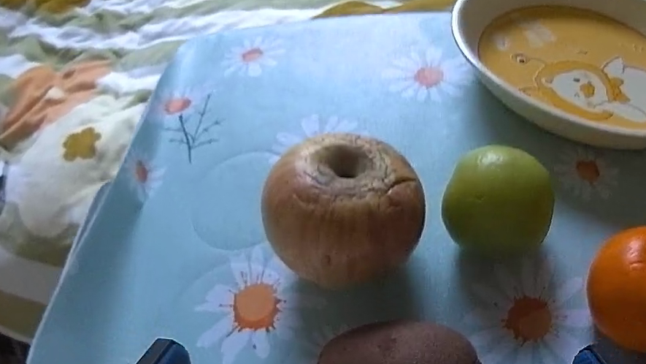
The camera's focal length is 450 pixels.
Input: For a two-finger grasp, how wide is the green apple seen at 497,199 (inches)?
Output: 1.9 in.
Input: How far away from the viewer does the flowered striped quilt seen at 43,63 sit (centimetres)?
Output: 70.3 cm.
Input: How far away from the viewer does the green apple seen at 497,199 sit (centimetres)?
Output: 18.2 cm.
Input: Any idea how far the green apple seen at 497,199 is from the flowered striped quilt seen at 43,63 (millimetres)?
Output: 971 mm.
